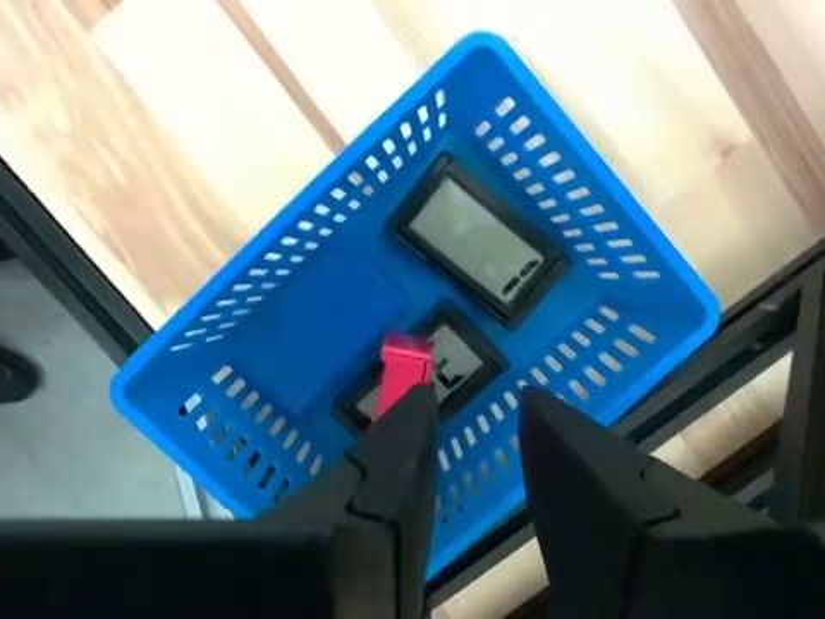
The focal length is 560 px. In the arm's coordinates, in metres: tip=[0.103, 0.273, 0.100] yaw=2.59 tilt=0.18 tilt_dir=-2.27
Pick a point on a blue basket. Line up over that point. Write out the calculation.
Blue basket: at (229, 387)
Spot straight below the gripper: (448, 311)
Gap right in the picture ≈ -0.081 m
Gap up in the picture ≈ -0.028 m
Picture right, in the arm's axes = (cos(yaw), sin(yaw)) = (cos(2.59), sin(2.59)) = (-0.852, 0.524)
Picture up, in the arm's axes = (-sin(yaw), cos(yaw)) = (-0.524, -0.852)
Move = gap right × picture right + gap up × picture up = -0.081 × (-0.852, 0.524) + (-0.028) × (-0.524, -0.852) = (0.084, -0.019) m
New position = tip + move = (0.103, 0.273) + (0.084, -0.019) = (0.187, 0.254) m
Length of the move = √(0.084² + (-0.019)²) = 0.086 m
Already lined up (within 0.02 m)? 0.086 ≥ 0.02, so no
